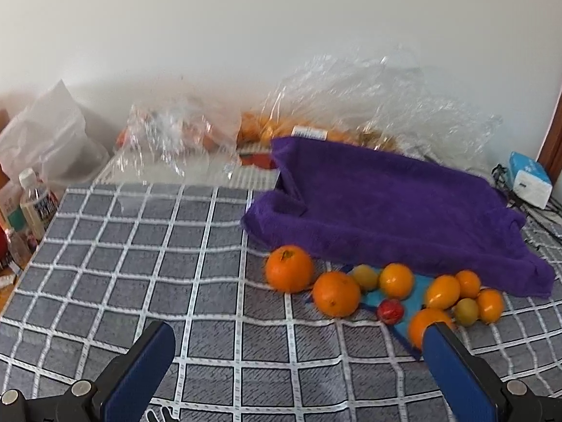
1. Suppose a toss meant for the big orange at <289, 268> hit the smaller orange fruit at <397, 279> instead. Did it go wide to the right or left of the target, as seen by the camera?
right
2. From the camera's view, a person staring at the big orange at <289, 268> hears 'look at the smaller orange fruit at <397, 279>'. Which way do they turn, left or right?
right
